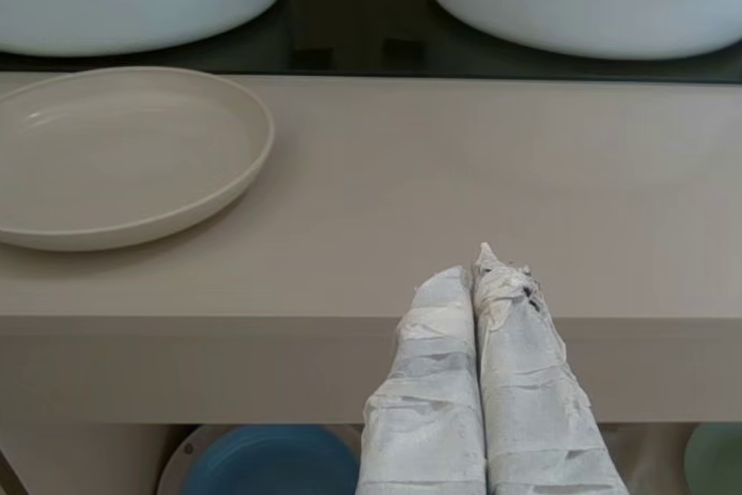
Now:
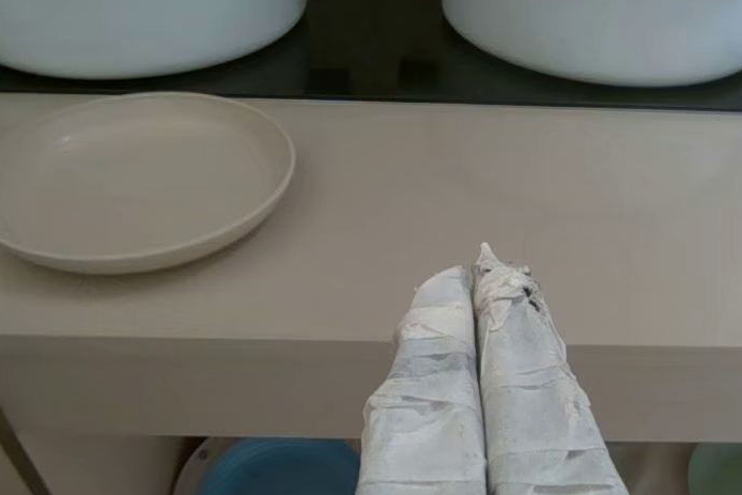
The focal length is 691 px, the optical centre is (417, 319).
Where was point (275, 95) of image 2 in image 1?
[255, 72]
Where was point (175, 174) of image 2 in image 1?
[150, 151]
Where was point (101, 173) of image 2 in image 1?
[72, 151]
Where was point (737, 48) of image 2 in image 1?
[730, 22]
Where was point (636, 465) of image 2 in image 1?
[633, 451]
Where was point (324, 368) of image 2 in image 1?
[306, 347]
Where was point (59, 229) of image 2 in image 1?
[27, 207]
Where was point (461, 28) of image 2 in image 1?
[448, 4]
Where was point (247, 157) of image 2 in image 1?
[225, 134]
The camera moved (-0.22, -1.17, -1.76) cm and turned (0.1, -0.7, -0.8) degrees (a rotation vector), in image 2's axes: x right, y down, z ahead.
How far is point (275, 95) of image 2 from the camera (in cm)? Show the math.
Same point in image 1: (255, 72)
Lens distortion: small
With the camera's turn undone = (255, 72) rotated by (-0.1, 0.7, 0.8) degrees = (267, 72)
Shift in y = 72 − 95 = -23 px
Pixels from centre = 72 − 319 = -247 px
Depth = (focal length × move down − pixels from centre × move ahead) / shift = (691 × (-1.17) − (-247) × (-1.76)) / (-23) = (-808.47 − 434.72) / (-23) = -1243.19 / (-23) = 54.1 cm
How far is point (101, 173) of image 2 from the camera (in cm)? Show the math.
Same point in image 1: (72, 151)
Lens distortion: small
With the camera's turn undone = (72, 151) rotated by (-0.1, 0.7, 0.8) degrees = (85, 149)
Shift in y = 149 − 173 = -24 px
Pixels from centre = 149 − 319 = -170 px
Depth = (focal length × move down − pixels from centre × move ahead) / shift = (691 × (-1.17) − (-170) × (-1.76)) / (-24) = (-808.47 − 299.2) / (-24) = -1107.67 / (-24) = 46.2 cm
